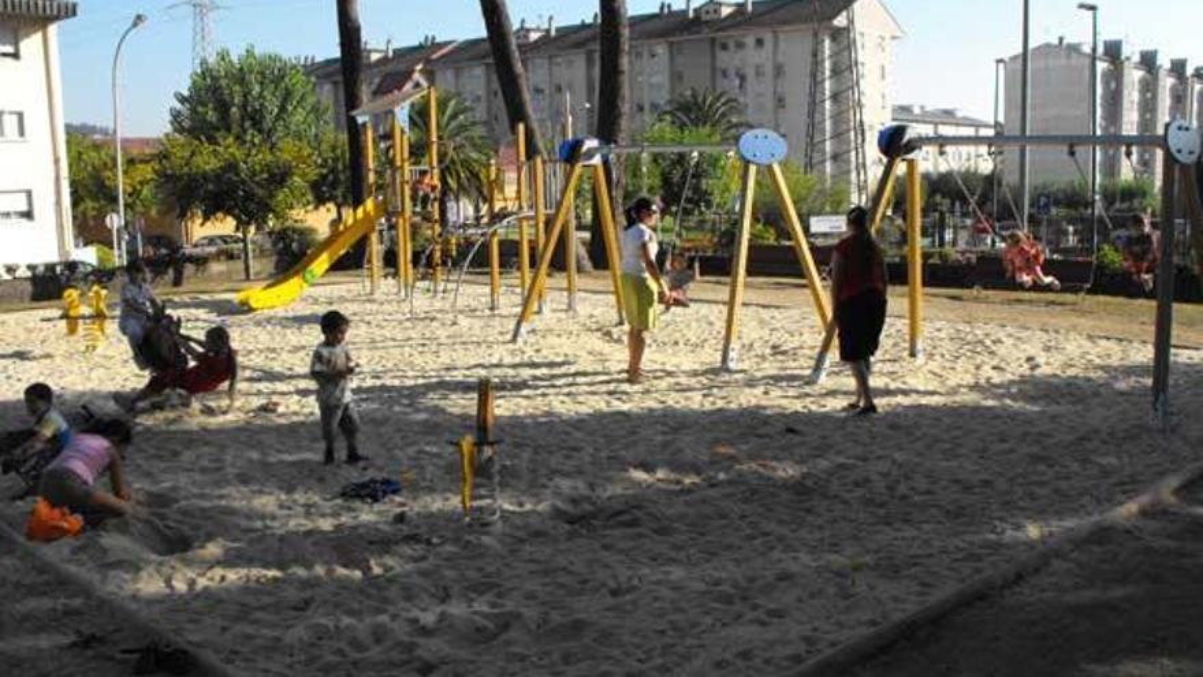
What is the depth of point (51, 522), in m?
6.473
